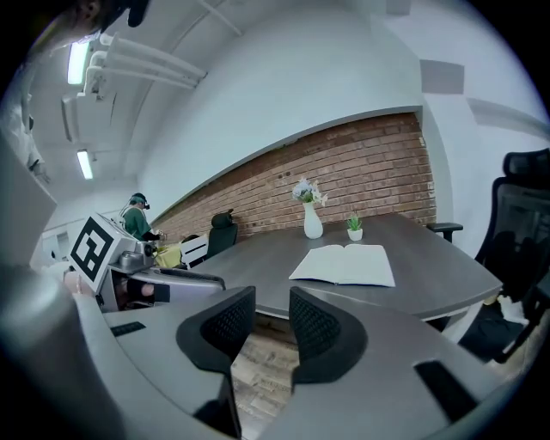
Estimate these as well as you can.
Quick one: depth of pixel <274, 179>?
107.8 cm
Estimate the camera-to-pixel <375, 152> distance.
68.7 cm
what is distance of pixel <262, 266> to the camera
53.9 cm
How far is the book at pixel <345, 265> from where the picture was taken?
36.2 cm
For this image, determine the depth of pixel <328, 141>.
81.1 cm
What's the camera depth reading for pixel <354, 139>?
72.7 cm
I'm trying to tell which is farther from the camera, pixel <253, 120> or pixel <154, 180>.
Pixel <154, 180>
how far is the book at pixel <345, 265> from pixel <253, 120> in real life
117.0 cm
